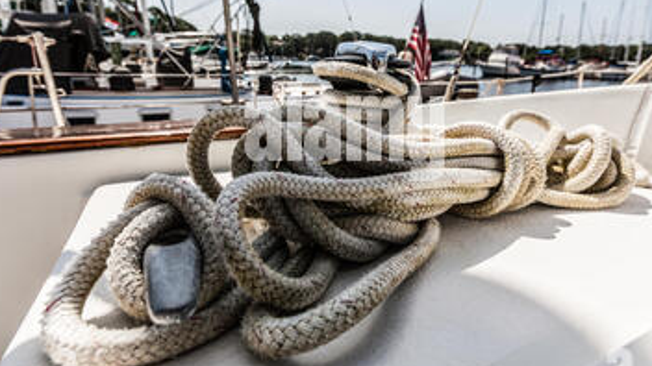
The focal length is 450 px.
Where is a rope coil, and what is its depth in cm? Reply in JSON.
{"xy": [319, 217], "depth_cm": 30.2}
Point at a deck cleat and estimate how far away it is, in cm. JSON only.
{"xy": [173, 278], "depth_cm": 25.4}
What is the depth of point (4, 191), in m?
0.390
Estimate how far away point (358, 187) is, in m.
0.308
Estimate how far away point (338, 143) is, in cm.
33.3
